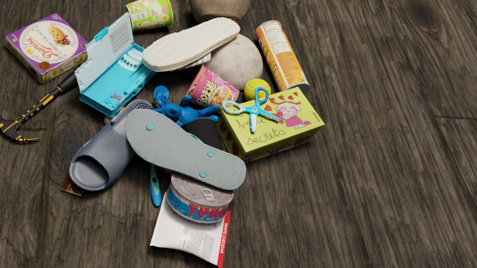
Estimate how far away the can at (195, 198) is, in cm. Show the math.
Edge pixels: (166, 191), (227, 211)
Physical size across the view ≈ 12.8 cm
Apparent size = sqrt((227 - 166)^2 + (211 - 191)^2) = 64 px
Focal length ≈ 460 px
Distance from the camera = focal length * physical size / apparent size = 460 * 12.8 / 64 = 92.0 cm
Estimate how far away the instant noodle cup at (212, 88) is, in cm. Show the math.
Edge pixels: (197, 73), (236, 101)
Physical size across the view ≈ 11.3 cm
Apparent size = sqrt((236 - 197)^2 + (101 - 73)^2) = 48 px
Distance from the camera = focal length * physical size / apparent size = 460 * 11.3 / 48 = 108.3 cm
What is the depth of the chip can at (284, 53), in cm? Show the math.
Edge pixels: (271, 20), (305, 94)
Physical size across the view ≈ 21.5 cm
Apparent size = sqrt((305 - 271)^2 + (94 - 20)^2) = 81 px
Distance from the camera = focal length * physical size / apparent size = 460 * 21.5 / 81 = 122.1 cm
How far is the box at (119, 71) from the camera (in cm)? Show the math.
Edge pixels: (127, 12), (109, 117)
Physical size across the view ≈ 24.9 cm
Apparent size = sqrt((127 - 109)^2 + (117 - 12)^2) = 107 px
Distance from the camera = focal length * physical size / apparent size = 460 * 24.9 / 107 = 107.0 cm
